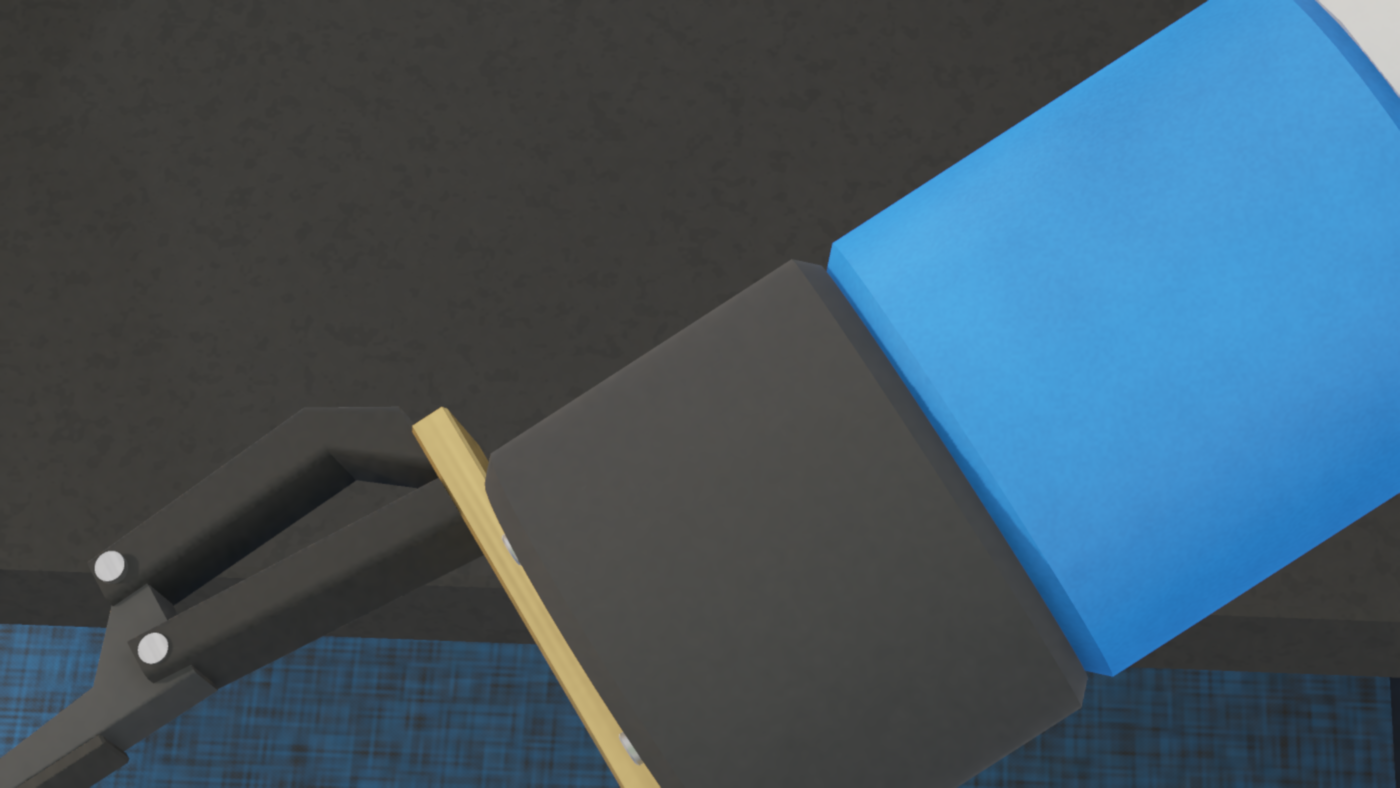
the spot at <1202, 336> depth estimate: 49.6 cm
measured depth of the spot at <4, 317>: 93.4 cm
sensor-to-spot at <690, 589> distance: 49.7 cm
range to the spot at <1251, 554>: 51.3 cm
the spot at <1051, 581> depth value: 50.2 cm
Distance (the spot at <1251, 554>, the spot at <1247, 213>): 4.8 cm
the spot at <1247, 213> depth from viewpoint: 49.7 cm
